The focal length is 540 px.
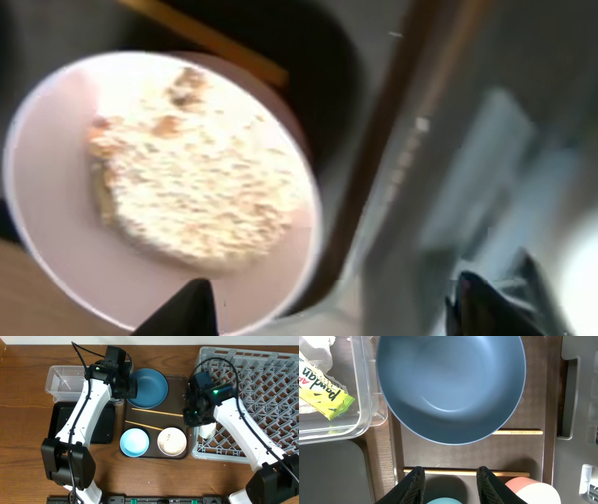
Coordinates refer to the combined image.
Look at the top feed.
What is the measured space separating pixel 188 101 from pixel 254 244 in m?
0.069

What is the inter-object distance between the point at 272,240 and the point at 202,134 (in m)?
0.055

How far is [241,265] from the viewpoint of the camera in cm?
24.5

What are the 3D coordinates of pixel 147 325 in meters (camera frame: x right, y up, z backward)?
(-0.021, -0.022, -0.077)

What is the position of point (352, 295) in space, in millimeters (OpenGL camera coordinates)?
(26, -62, -265)

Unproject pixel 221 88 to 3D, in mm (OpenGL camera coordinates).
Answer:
(-31, 33, -218)

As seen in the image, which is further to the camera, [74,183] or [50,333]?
[50,333]

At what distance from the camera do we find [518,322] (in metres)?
0.074

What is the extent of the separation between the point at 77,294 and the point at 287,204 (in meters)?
0.092

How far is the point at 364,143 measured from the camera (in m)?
0.227

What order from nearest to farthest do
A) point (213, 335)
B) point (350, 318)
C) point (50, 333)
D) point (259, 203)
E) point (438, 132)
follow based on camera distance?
point (213, 335), point (438, 132), point (259, 203), point (350, 318), point (50, 333)

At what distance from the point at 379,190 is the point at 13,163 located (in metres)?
0.146

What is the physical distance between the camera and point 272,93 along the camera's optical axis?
211 millimetres

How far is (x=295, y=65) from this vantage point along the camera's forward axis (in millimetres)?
218

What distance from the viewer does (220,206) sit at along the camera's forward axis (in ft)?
0.779

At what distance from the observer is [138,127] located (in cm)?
23.3

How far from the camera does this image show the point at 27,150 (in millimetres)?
208

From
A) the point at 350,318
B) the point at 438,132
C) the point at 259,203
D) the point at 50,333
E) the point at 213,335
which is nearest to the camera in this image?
the point at 213,335

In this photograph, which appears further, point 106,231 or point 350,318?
point 350,318

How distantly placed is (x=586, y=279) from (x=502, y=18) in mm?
102

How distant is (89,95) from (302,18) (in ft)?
0.300

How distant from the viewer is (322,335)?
279 mm

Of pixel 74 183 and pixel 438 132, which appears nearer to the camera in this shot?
pixel 438 132
